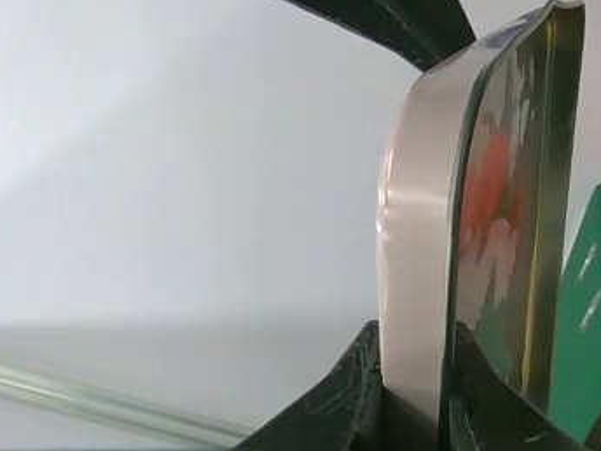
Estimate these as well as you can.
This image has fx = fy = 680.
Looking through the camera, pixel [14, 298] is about 35.0 inches away.
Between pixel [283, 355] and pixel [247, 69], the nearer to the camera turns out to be pixel [247, 69].
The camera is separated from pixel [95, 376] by 36.6 inches.
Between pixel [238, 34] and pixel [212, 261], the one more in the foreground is pixel [238, 34].
